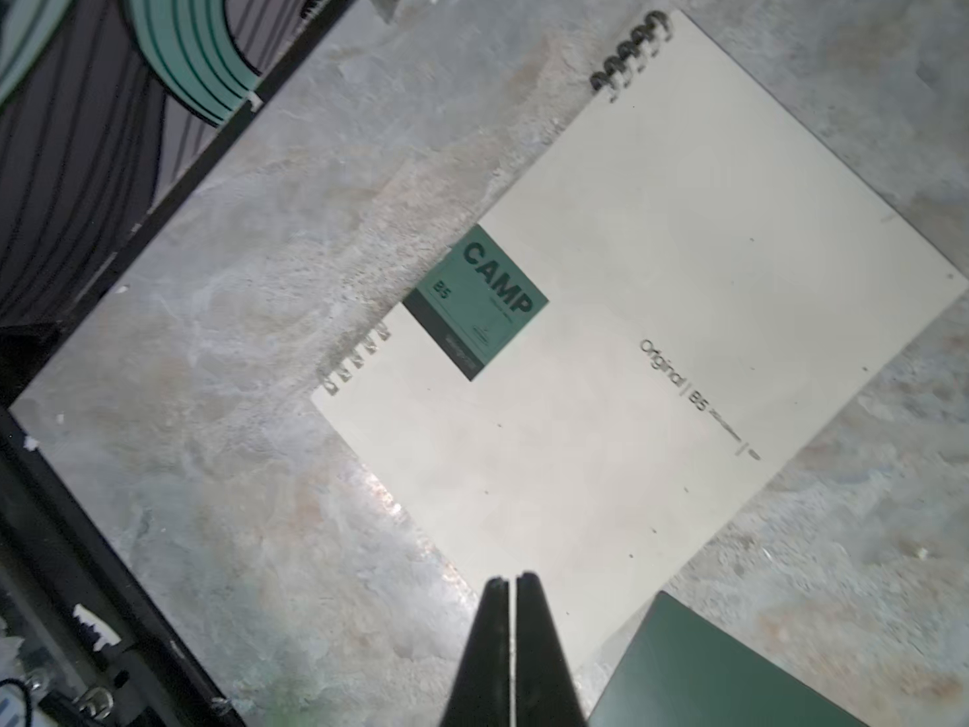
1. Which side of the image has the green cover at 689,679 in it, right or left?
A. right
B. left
A
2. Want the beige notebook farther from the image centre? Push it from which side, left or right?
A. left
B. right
A
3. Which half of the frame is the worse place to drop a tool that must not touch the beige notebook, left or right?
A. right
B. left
A
